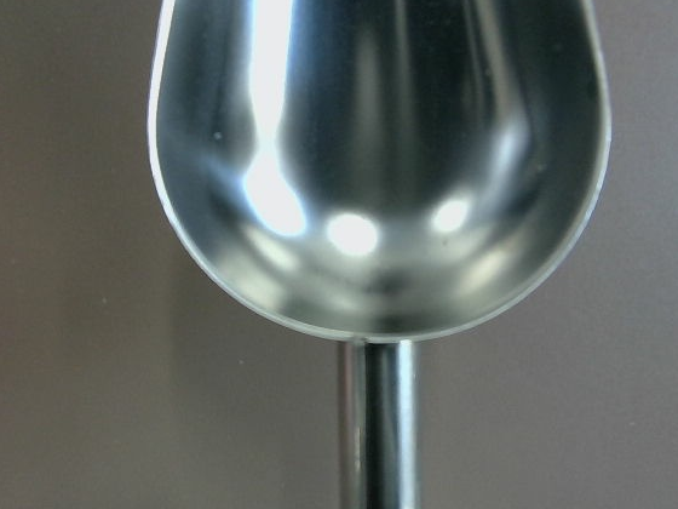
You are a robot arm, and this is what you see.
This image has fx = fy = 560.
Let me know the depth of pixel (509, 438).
About 20.7 cm from the camera.
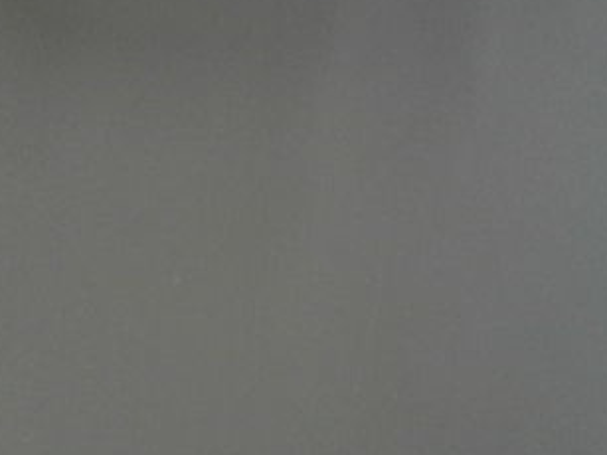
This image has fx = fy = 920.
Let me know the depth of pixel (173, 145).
About 33.2 cm from the camera.
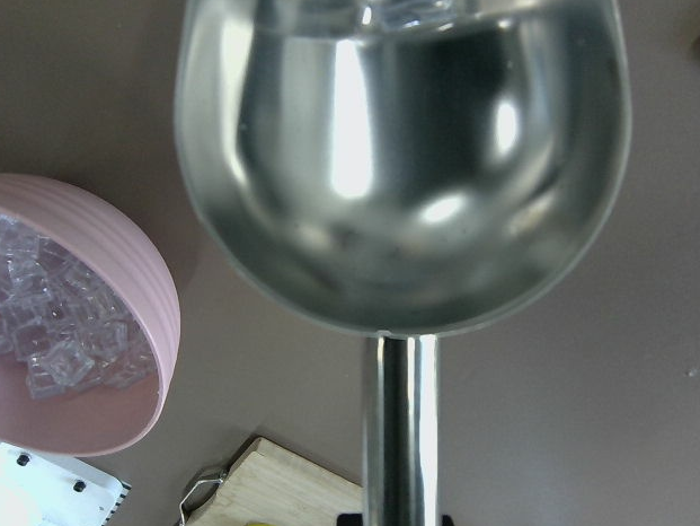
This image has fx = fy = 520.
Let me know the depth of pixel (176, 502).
About 54.5 cm from the camera.
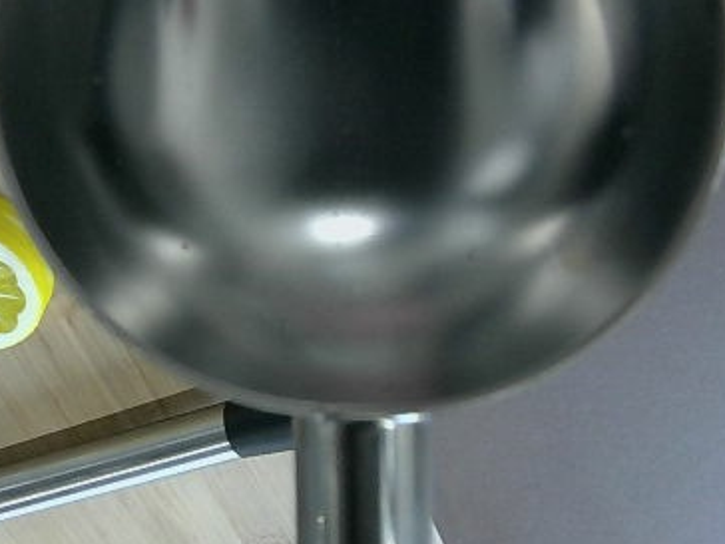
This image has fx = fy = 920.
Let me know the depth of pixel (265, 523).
About 42.6 cm from the camera.
